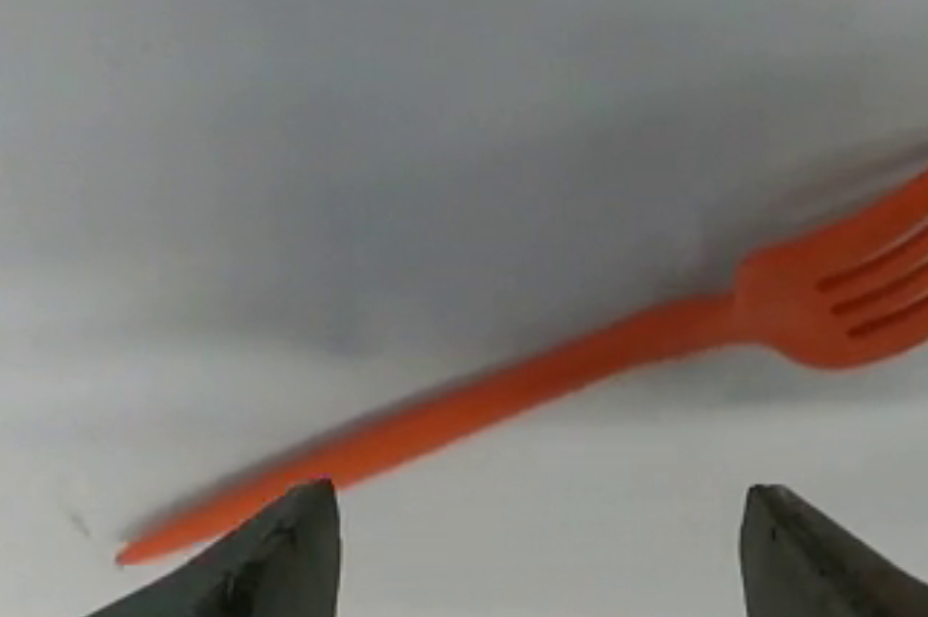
Point to a fork, then give the depth in centimeters. If it isn't there, say "n/a".
Answer: column 626, row 347, 15.9cm
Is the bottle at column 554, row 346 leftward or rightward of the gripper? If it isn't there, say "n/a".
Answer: n/a
